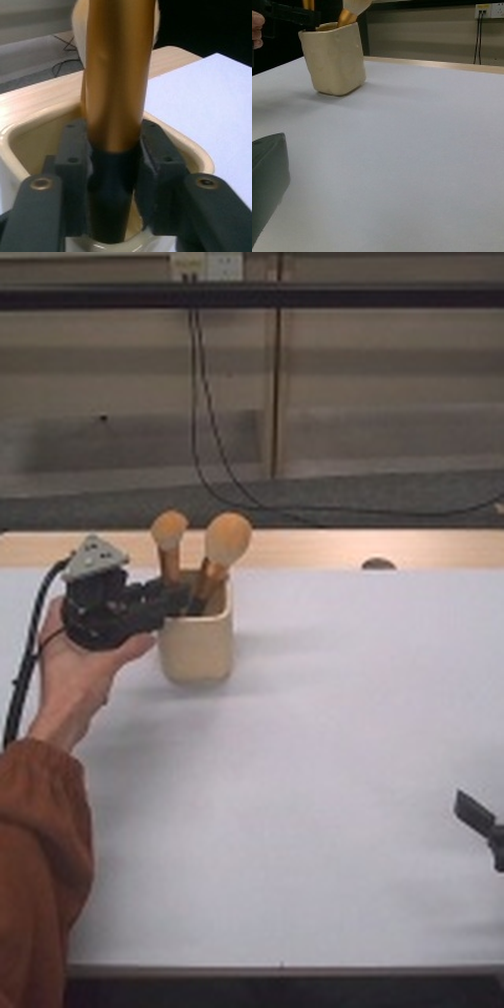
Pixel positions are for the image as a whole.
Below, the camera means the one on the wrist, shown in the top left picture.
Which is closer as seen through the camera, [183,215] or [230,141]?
[183,215]

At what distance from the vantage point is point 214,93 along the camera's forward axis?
43.3 cm

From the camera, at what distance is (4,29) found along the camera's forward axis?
1320mm

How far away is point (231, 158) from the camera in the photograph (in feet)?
1.039

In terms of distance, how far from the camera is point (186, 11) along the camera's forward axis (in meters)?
1.125

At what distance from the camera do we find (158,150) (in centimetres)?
8.5

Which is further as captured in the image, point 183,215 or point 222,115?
point 222,115

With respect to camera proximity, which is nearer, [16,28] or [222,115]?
[222,115]

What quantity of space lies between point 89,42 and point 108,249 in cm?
5.8

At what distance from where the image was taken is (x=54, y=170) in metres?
0.080

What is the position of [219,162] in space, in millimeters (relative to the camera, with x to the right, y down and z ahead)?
(97, 38, 307)

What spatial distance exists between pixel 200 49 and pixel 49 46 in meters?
1.051

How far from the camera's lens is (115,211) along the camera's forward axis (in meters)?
0.098

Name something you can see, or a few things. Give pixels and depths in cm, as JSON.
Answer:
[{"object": "gold-handled makeup brush", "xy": [115, 87], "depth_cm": 7.8}]

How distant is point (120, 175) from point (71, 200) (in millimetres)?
23

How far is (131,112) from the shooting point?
8.3cm

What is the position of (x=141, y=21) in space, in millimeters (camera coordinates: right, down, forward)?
(4, -28, 73)

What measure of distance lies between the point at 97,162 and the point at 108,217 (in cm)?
2.3
